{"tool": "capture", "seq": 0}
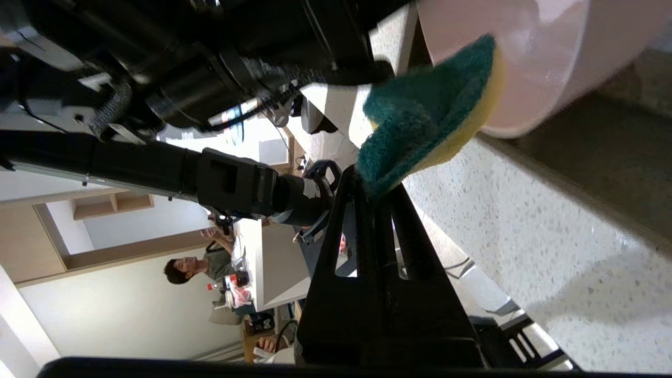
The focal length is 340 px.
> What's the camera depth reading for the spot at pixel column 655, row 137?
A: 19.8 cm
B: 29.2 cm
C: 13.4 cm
B
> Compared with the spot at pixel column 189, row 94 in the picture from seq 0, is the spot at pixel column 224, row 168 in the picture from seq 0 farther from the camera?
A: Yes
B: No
A
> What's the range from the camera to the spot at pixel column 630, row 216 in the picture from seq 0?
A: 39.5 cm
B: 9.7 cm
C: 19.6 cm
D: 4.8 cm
C
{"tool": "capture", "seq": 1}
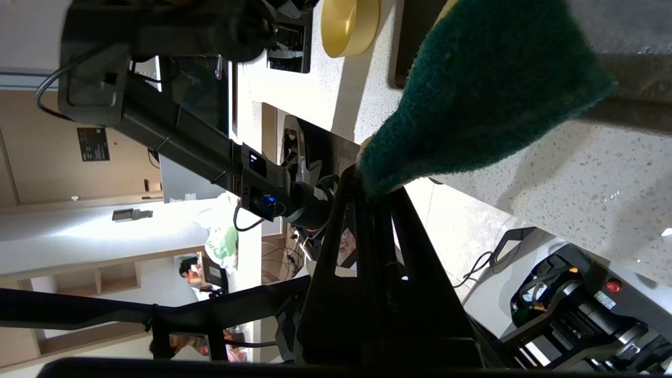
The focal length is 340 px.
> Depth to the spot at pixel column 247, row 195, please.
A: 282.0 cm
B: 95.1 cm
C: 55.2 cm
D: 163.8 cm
C
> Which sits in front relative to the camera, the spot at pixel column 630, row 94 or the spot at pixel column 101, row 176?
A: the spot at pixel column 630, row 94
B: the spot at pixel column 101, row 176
A
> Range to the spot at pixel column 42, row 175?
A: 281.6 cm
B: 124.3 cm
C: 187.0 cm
A
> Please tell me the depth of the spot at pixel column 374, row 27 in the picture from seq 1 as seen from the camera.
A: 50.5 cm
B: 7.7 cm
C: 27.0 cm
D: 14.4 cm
A
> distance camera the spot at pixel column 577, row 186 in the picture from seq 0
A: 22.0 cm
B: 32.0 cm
A
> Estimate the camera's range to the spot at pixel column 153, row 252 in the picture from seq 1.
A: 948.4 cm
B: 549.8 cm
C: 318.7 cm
C
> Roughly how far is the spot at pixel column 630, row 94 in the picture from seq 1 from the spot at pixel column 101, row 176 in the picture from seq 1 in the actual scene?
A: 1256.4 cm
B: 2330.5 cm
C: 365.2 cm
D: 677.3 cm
C
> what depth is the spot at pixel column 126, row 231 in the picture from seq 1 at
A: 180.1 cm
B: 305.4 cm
B
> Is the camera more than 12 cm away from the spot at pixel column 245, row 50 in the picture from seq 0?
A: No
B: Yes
B
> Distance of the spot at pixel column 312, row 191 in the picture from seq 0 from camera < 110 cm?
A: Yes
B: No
A
